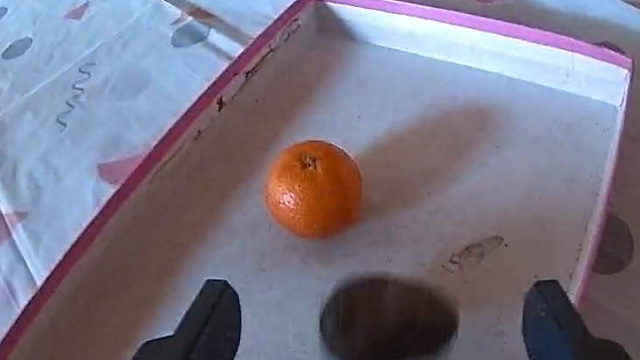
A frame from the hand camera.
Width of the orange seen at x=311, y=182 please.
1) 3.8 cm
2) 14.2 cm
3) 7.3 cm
1
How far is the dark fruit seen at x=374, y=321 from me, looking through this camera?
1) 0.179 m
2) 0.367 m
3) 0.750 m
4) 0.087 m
1
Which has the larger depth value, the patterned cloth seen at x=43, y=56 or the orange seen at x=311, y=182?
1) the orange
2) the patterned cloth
2
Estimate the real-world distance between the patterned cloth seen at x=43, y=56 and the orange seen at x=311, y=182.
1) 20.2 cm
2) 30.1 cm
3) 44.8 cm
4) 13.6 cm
2
